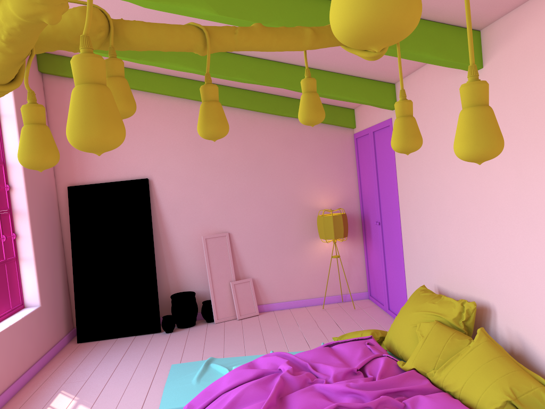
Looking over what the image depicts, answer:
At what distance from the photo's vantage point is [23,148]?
1.22m

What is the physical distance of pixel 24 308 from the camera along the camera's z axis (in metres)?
5.86

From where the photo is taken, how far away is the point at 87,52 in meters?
0.83

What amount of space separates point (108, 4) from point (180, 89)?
8.41ft

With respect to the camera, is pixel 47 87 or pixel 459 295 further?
pixel 47 87

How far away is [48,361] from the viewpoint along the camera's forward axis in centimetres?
589

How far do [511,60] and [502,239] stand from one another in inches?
50.9

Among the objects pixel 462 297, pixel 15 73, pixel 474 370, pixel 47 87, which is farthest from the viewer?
pixel 47 87

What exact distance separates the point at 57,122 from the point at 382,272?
5.12 meters

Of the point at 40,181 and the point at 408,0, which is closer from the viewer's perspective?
the point at 408,0

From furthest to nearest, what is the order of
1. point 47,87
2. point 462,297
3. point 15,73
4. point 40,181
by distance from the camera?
1. point 47,87
2. point 40,181
3. point 462,297
4. point 15,73

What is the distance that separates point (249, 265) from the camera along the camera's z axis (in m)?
7.20

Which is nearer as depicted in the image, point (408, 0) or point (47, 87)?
point (408, 0)

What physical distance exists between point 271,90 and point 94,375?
14.2 ft

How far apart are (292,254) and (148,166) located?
2.54 meters

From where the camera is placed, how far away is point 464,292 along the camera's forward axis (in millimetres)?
4249

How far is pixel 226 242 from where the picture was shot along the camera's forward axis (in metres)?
7.10

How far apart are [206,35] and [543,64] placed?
2404 mm

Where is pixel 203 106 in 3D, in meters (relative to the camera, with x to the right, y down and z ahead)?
(-0.22, -0.32, 1.47)

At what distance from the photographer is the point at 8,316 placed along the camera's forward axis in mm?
5465

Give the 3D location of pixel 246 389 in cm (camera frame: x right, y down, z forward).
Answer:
(-20, 136, 360)

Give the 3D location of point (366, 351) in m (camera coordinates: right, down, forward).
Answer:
(0.83, 1.25, 4.18)

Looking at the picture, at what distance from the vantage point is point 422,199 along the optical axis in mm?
4953
